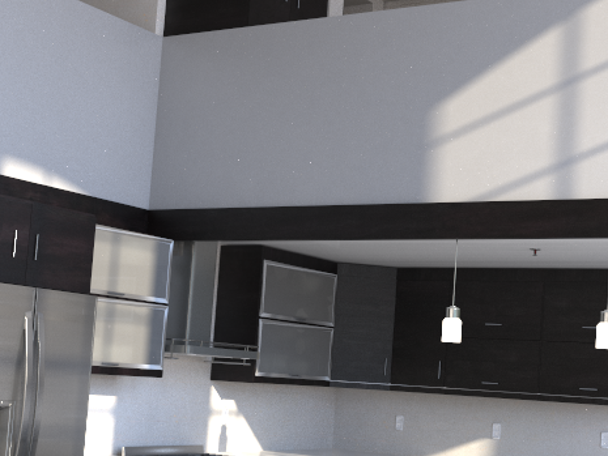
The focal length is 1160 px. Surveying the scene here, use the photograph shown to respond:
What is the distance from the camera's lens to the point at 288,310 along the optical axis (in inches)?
312

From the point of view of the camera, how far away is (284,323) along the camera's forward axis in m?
7.88

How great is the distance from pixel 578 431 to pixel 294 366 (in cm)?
203

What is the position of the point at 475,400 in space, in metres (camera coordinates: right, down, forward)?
(1.25, 1.26, 8.38)

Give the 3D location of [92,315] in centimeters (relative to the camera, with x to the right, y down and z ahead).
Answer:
(-107, 45, 594)

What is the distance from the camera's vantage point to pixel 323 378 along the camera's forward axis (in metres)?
8.27

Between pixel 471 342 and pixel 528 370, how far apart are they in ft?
1.58

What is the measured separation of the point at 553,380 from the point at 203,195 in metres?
2.68

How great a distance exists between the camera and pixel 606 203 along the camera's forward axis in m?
5.60

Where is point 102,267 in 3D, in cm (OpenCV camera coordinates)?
(-110, 22, 647)

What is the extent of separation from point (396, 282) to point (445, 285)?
404mm

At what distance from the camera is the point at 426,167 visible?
6227mm

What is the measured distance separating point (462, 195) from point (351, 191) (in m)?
0.70

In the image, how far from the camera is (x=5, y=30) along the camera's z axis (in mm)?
6399

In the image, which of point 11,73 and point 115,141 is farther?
point 115,141

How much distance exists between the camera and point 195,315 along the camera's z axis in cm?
721

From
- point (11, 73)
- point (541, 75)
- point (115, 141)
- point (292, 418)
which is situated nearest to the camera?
point (541, 75)

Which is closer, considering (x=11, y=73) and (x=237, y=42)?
(x=11, y=73)

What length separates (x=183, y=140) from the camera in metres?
7.22

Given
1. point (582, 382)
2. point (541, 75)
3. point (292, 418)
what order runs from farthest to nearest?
point (292, 418)
point (582, 382)
point (541, 75)

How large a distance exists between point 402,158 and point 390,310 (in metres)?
2.38

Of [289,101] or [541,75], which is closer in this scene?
[541,75]

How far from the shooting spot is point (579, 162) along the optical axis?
5737 mm
